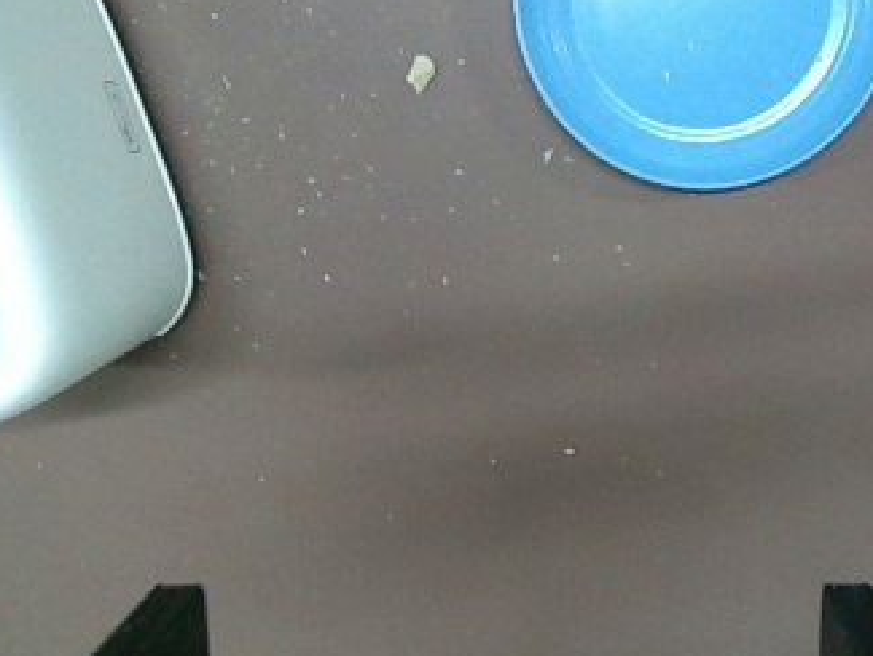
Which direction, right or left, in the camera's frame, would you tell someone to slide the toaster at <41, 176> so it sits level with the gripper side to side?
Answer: right
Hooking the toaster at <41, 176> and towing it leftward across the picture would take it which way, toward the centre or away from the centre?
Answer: away from the centre
